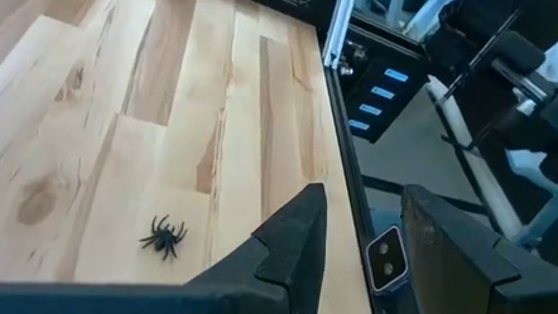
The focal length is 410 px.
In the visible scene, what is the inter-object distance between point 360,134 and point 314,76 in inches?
11.23

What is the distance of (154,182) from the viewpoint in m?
0.336

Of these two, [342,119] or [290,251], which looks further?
[342,119]

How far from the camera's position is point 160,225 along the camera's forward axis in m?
0.314

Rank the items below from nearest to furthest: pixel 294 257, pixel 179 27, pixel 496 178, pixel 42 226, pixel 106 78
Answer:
pixel 294 257
pixel 42 226
pixel 106 78
pixel 179 27
pixel 496 178

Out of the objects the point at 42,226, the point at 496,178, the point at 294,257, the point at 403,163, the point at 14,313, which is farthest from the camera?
the point at 496,178

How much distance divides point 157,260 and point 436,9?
1.888m

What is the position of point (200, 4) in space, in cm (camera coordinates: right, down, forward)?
(-10.3, -20.2, 54.4)

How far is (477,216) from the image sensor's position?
2.038m

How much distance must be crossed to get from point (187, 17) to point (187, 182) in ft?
0.838

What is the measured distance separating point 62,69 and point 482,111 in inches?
102.93

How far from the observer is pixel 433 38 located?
73.1 cm

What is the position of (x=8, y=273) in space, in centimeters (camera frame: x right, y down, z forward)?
(-15.3, 6.6, 25.7)

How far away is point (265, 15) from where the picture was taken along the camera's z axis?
1.973ft

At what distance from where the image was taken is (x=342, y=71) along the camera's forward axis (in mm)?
703

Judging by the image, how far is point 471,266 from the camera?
0.205 ft

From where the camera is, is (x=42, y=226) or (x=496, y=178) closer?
(x=42, y=226)

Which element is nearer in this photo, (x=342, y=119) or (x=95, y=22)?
(x=95, y=22)

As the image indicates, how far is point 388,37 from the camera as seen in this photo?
707mm

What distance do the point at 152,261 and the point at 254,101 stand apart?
0.217m

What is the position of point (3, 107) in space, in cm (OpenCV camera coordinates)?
(-20.2, -3.7, 32.7)

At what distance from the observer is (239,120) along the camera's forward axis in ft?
1.390

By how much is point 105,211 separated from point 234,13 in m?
0.357
